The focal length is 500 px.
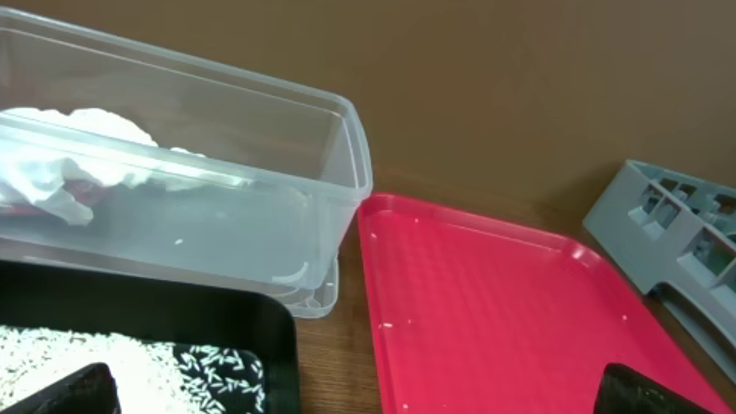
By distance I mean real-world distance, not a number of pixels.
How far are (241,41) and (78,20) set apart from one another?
0.172m

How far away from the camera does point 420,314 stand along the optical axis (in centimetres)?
39.8

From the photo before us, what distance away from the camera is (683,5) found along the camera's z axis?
563 millimetres

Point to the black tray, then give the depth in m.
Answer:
(272, 396), 0.286 m

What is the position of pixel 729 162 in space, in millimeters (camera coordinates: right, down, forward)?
(495, -61, 677)

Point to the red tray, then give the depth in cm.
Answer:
[513, 350], 39.4 cm

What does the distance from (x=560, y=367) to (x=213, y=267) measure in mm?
281

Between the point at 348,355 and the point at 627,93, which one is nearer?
the point at 348,355

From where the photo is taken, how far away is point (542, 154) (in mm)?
650

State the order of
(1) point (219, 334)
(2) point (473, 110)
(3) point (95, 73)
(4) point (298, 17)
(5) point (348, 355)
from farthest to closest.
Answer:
1. (2) point (473, 110)
2. (4) point (298, 17)
3. (3) point (95, 73)
4. (5) point (348, 355)
5. (1) point (219, 334)

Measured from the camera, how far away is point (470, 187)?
66.7 cm

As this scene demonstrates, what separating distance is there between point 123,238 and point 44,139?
0.258 feet

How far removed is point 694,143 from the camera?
25.93 inches

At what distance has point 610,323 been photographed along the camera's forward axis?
47.6cm

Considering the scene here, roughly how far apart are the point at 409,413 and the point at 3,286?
9.66 inches

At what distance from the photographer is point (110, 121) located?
428 millimetres

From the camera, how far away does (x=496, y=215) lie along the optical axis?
61.7 cm

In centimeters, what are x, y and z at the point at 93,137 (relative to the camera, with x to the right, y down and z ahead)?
(-15.6, -3.9, 27.8)

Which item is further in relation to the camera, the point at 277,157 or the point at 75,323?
the point at 277,157

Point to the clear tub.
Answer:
(318, 191)
